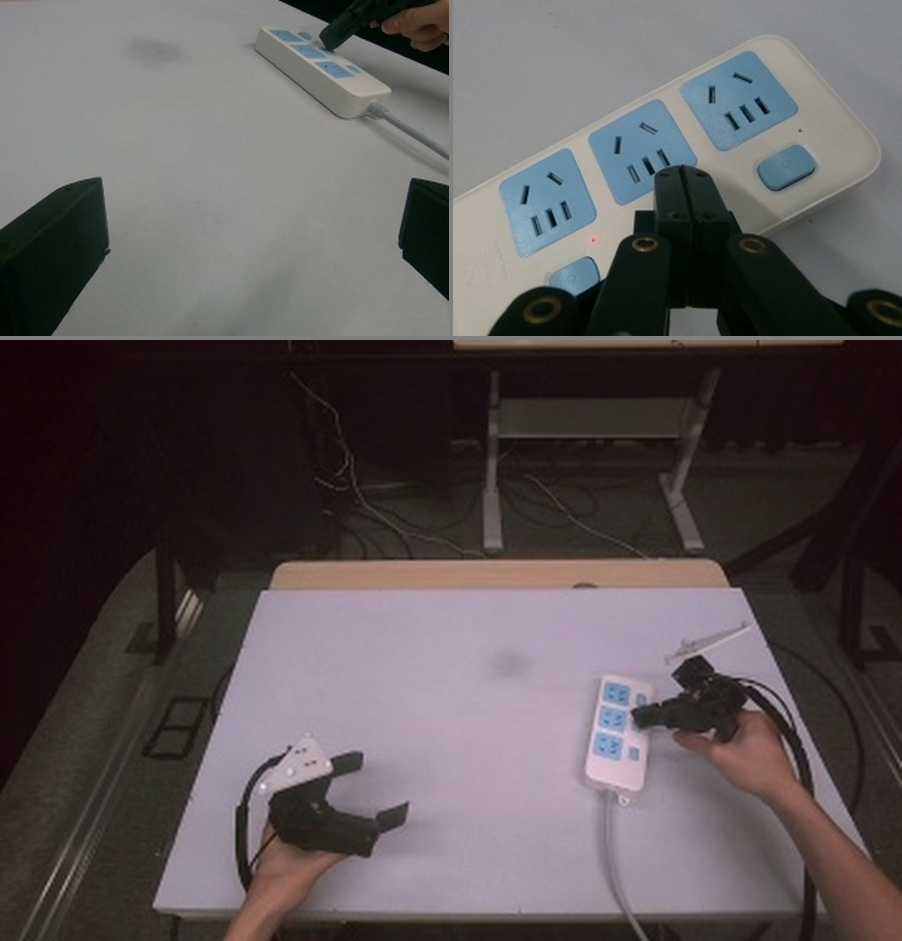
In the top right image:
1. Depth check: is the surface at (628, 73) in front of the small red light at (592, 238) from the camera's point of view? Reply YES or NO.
NO
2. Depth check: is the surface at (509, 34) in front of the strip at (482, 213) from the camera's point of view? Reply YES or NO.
NO
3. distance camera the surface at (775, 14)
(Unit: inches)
6.8 inches
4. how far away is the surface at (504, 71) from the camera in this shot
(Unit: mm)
184 millimeters
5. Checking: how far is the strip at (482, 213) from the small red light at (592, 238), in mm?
50 millimeters
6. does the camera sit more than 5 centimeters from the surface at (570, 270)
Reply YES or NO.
YES
